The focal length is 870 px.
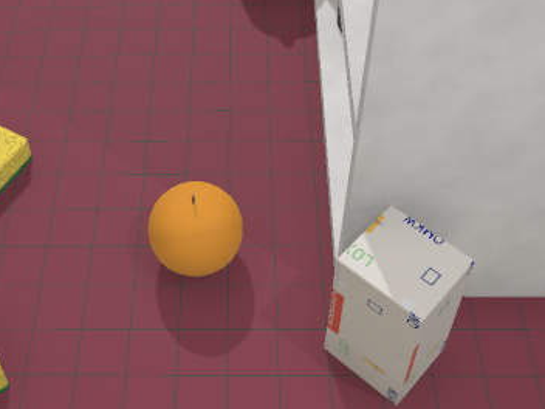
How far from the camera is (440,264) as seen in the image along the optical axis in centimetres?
61.7

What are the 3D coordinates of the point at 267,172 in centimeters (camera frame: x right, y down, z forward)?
(-0.6, -3.1, 82.9)

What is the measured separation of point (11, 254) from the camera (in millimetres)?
768

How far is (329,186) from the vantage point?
811mm

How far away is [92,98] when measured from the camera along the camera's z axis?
88.0cm

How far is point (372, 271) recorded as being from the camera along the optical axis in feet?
2.008

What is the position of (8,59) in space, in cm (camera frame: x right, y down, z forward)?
(-28.4, -15.5, 91.1)

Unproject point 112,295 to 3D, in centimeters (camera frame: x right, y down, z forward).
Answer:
(-13.7, 7.7, 74.7)

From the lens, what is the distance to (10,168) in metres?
0.800

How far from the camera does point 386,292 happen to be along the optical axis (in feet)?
1.979

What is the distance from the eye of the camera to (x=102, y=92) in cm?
88.6

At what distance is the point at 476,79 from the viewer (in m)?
0.544
